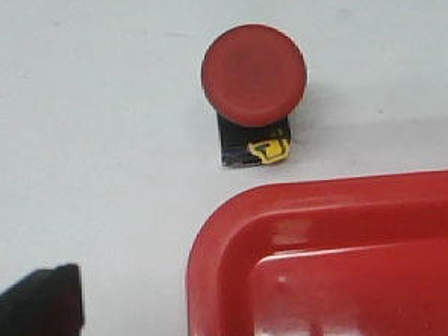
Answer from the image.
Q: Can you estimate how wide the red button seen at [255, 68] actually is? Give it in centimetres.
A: 3.7 centimetres
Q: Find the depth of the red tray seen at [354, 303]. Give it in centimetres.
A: 32.1 centimetres
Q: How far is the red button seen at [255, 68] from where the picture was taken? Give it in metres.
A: 0.269 metres
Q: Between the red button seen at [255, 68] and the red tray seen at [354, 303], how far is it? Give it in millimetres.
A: 116 millimetres
